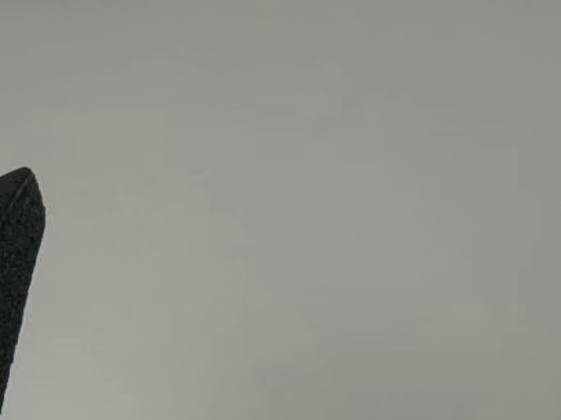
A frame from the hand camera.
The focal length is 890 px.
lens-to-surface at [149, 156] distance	13 in
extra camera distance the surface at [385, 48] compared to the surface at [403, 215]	3 in
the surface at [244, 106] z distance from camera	14 in
